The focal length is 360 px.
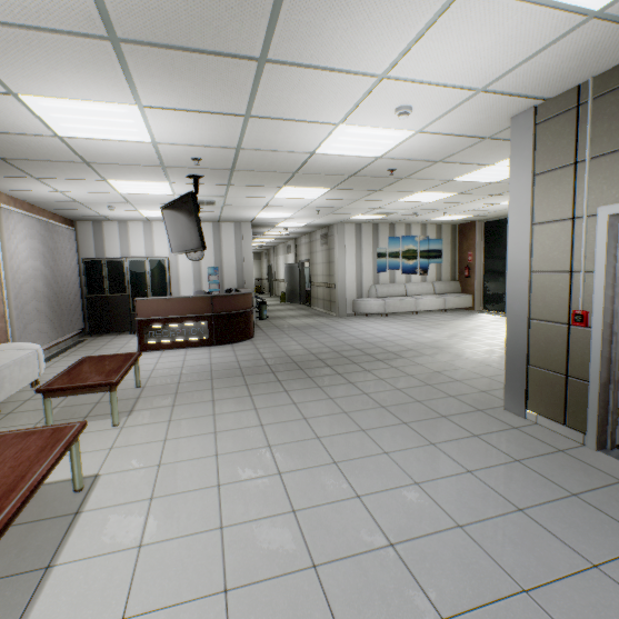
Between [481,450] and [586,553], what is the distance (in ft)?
3.94

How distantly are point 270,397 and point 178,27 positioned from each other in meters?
3.98

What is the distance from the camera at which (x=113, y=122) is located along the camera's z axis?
12.1 feet

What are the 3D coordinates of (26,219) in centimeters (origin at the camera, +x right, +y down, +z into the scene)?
(-565, -180, 712)

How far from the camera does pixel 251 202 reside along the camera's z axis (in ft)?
27.0

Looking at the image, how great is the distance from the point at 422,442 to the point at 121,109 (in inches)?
171

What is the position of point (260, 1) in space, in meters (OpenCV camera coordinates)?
(-0.29, -1.82, 2.08)

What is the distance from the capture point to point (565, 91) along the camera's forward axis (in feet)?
10.7

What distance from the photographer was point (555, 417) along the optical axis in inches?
142

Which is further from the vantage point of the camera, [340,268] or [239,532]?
[340,268]

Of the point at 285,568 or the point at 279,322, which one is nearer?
the point at 285,568

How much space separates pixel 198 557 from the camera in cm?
217

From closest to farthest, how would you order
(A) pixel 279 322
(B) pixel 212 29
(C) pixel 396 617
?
(C) pixel 396 617
(B) pixel 212 29
(A) pixel 279 322

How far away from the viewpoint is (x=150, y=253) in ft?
35.4

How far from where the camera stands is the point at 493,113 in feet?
12.2

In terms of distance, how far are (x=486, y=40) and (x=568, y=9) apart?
47cm

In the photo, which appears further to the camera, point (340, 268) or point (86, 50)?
point (340, 268)

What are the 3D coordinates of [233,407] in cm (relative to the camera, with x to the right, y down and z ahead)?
(-96, 124, 454)

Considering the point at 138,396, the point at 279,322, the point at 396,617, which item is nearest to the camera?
the point at 396,617

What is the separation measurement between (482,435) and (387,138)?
3549 mm

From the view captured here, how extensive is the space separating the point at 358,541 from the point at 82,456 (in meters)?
2.75

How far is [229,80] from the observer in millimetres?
2935

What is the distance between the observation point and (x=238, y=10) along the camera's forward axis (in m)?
2.15
